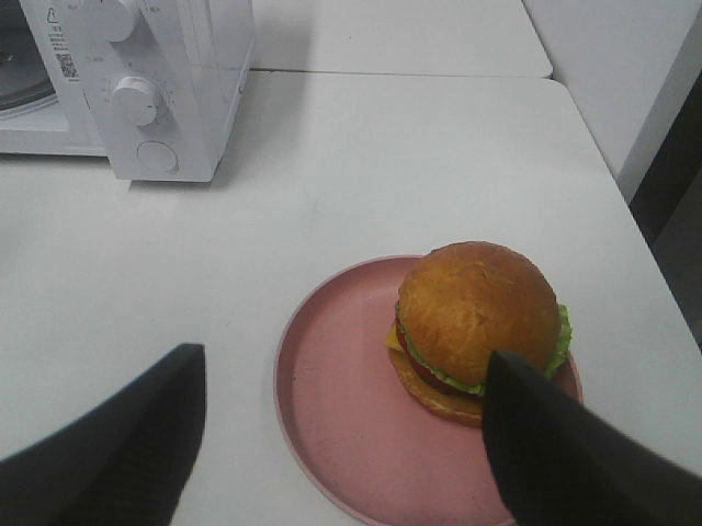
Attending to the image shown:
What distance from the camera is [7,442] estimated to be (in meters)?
0.358

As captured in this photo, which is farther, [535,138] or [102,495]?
[535,138]

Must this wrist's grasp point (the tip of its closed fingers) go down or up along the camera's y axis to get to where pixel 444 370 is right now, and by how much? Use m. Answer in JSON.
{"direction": "down", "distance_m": 0.046}

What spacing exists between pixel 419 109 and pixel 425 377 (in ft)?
1.237

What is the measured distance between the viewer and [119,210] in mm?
515

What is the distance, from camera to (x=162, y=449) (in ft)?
0.342

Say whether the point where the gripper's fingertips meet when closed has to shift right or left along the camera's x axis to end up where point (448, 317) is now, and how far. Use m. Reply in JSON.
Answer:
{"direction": "right", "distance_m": 0.057}

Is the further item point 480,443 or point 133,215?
point 133,215

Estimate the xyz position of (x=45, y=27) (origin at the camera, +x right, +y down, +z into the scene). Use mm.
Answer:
(-231, -163, 419)

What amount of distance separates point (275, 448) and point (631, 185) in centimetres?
44.1

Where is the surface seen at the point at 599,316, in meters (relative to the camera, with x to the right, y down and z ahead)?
(0.196, 0.058, 0.436)

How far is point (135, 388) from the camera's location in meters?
0.095

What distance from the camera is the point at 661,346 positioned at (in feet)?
1.367

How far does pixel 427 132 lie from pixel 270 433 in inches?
14.81

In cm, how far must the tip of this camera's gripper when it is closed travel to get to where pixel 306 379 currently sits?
27.4

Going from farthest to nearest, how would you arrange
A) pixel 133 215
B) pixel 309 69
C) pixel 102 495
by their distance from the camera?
pixel 309 69, pixel 133 215, pixel 102 495

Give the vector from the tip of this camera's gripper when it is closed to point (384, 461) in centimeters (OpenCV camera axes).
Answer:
(2.1, 10.7, 22.6)

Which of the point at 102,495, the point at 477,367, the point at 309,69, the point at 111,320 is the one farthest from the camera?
the point at 309,69

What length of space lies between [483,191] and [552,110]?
0.178 metres

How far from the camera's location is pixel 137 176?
0.521 metres

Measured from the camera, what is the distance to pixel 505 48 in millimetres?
742

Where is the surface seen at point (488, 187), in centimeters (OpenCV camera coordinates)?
(13.6, -5.4, 54.4)

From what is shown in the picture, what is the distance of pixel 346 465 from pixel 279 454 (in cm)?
4.4

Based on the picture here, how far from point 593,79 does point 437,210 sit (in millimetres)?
257

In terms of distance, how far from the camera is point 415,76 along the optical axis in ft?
2.274

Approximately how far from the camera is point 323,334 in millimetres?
411

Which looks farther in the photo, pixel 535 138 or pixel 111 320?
pixel 535 138
